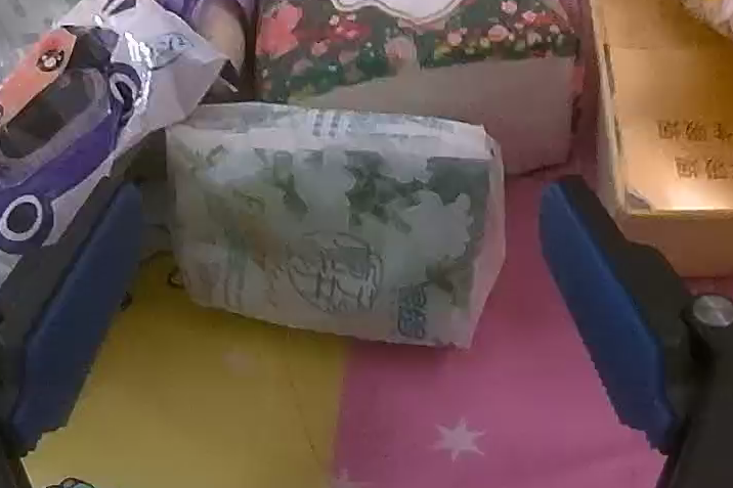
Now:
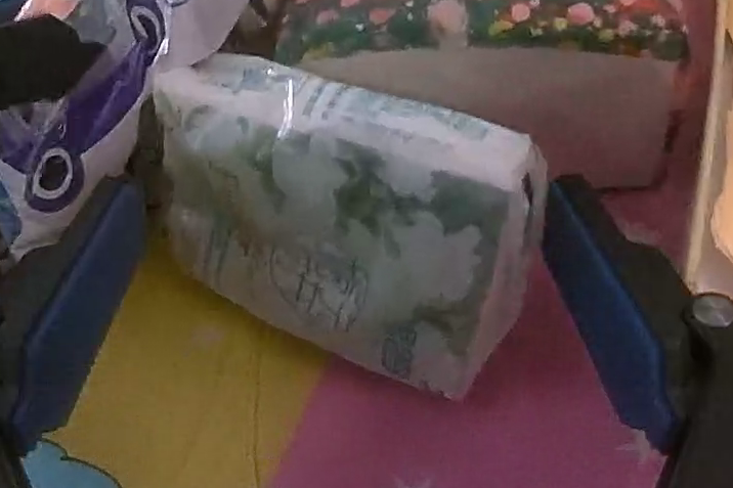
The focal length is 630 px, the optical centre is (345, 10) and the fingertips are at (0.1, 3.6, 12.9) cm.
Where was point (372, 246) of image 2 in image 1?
[383, 231]
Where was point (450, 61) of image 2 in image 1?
[409, 83]
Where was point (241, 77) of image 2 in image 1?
[241, 119]
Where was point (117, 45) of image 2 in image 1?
[94, 110]
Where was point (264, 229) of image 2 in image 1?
[286, 241]
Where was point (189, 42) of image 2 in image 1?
[168, 103]
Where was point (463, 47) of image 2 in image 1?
[417, 71]
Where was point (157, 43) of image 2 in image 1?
[133, 105]
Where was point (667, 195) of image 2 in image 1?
[580, 166]
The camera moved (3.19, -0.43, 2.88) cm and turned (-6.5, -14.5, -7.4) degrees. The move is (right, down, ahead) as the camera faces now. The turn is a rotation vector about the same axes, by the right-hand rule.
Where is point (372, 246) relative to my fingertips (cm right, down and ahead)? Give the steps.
Same point in image 1: (383, 231)
Lens distortion: small
With the camera's turn undone = (383, 231) rotated by (6.5, 14.5, 7.4) degrees = (519, 174)
Parallax in x = 519 - 372 = 147 px
Pixels from centre = 519 - 345 = 174 px
Depth = (focal length × move right - pixels from centre × move ahead) / parallax = (630 × 3.19 - 174 × 2.88) / 147 = (2009.7 - 501.12) / 147 = 1508.58 / 147 = 10.3 cm
Right of the camera ≈ 0.5 cm
Down from the camera ≈ 4.1 cm
Offset = (right, down, depth) - fingertips = (0.5, 4.1, 10.3) - (0.1, 3.6, 12.9) = (0.4, 0.5, -2.6) cm
Would closing now pinch that exact spot? maybe
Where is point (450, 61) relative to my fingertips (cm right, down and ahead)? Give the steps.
Same point in image 1: (409, 83)
Lens distortion: small
With the camera's turn undone = (409, 83) rotated by (6.5, 14.5, 7.4) degrees = (571, 32)
Parallax in x = 571 - 450 = 121 px
Pixels from centre = 571 - 345 = 226 px
Depth = (focal length × move right - pixels from centre × move ahead) / parallax = (630 × 3.19 - 226 × 2.88) / 121 = (2009.7 - 650.88) / 121 = 1358.82 / 121 = 11.2 cm
Right of the camera = (x - centre x) × depth / focal length = (450 - 345) × 11.2 / 630 = 1.9 cm
Down from the camera = (y - centre y) × depth / focal length = (61 - 10) × 11.2 / 630 = 0.9 cm
Offset = (right, down, depth) - fingertips = (1.9, 0.9, 11.2) - (0.1, 3.6, 12.9) = (1.8, -2.7, -1.7) cm
Would closing now pinch that exact spot? no
